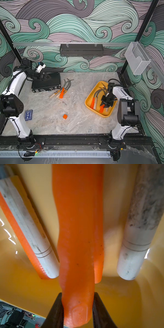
| the spot at (12, 240) depth value | 6 in |
| more distant: the spot at (25, 248) or the spot at (109, 218) | The spot at (25, 248) |
| the spot at (115, 314) camera depth | 5 in |
| the spot at (115, 314) / the spot at (109, 218) distance | 5 in |
| proximity winner the spot at (113, 195) vs the spot at (0, 291) | The spot at (113, 195) |
| the spot at (136, 178) to the spot at (12, 240) dist | 7 in |
| the spot at (0, 291)–the spot at (113, 195) distance | 8 in |
